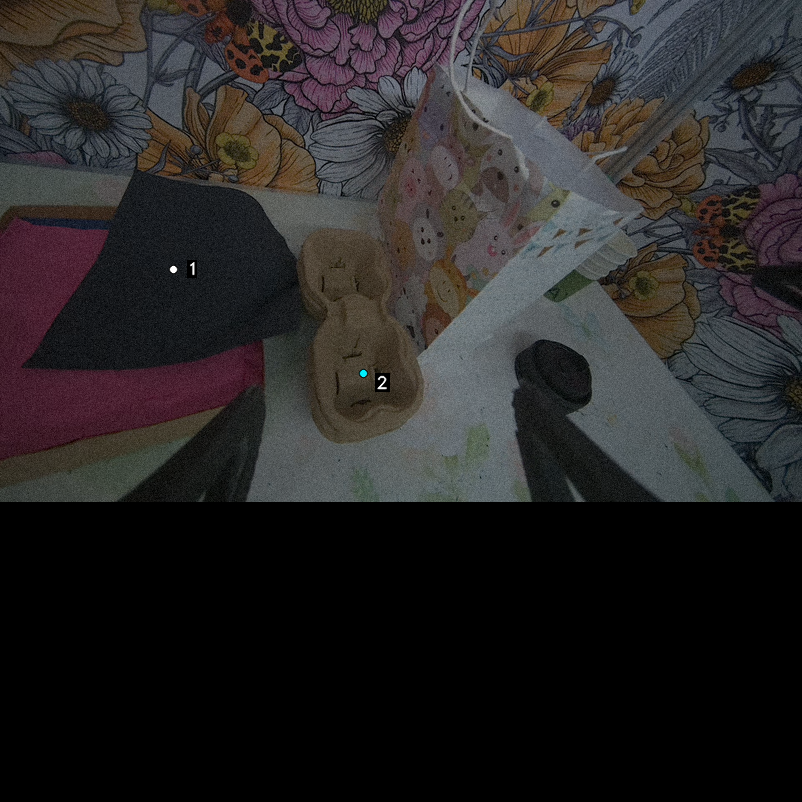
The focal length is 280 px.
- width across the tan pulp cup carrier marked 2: 4 in
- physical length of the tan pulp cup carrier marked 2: 8 in
